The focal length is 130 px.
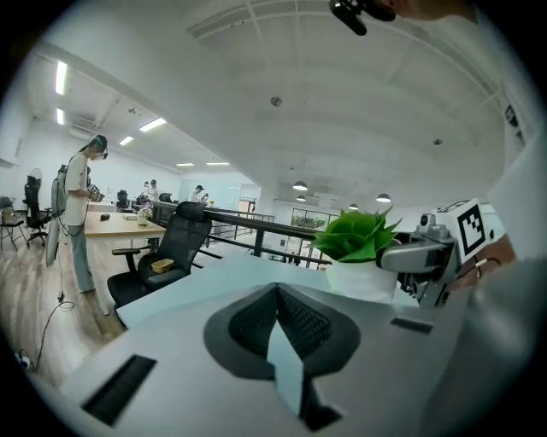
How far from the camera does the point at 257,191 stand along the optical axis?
5.788m

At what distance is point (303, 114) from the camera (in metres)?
2.612

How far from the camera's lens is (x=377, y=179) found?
4.434 metres

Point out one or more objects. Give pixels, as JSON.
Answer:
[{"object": "person", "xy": [79, 197]}]

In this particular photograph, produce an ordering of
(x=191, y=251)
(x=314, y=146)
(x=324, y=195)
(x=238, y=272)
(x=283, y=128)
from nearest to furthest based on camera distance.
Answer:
1. (x=238, y=272)
2. (x=191, y=251)
3. (x=283, y=128)
4. (x=314, y=146)
5. (x=324, y=195)

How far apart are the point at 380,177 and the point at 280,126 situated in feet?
14.443

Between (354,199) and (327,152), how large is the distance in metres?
3.756

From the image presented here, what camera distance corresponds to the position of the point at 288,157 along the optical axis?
4852 millimetres

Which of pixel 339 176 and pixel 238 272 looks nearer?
pixel 238 272

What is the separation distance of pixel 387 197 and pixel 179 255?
535.2 centimetres

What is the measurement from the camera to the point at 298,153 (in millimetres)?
4430

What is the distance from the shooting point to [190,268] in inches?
33.91

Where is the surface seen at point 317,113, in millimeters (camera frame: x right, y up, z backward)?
(1058, 2568, -2453)

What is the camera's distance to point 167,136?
3.610 m

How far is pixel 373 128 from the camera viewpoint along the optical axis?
7.567ft

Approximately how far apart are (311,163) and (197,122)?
4.359 metres

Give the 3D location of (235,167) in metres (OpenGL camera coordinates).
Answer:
(-1.053, 1.496, -3.402)

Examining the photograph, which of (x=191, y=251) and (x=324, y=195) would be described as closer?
(x=191, y=251)
